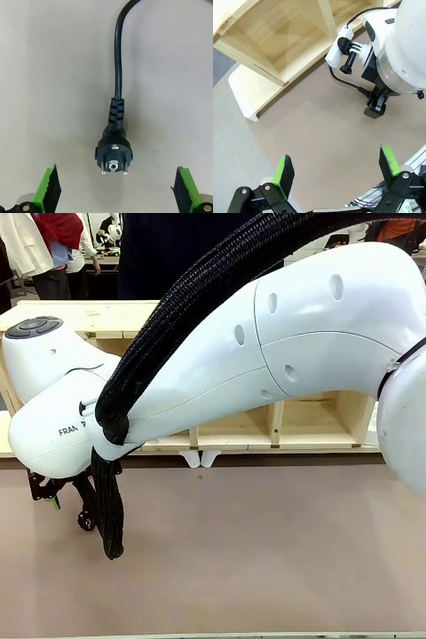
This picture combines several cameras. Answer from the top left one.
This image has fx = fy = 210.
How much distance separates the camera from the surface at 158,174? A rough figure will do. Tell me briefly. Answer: 23 centimetres.
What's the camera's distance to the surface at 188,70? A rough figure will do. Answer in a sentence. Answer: It's roughly 21 centimetres from the lens.
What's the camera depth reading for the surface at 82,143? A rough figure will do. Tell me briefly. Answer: Roughly 23 centimetres from the viewpoint.
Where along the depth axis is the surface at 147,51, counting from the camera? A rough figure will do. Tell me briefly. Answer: Close to 21 centimetres.
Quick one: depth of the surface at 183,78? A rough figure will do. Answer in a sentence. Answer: The camera is 21 centimetres from the surface at 183,78.
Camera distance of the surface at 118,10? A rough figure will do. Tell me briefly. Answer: Roughly 20 centimetres from the viewpoint.
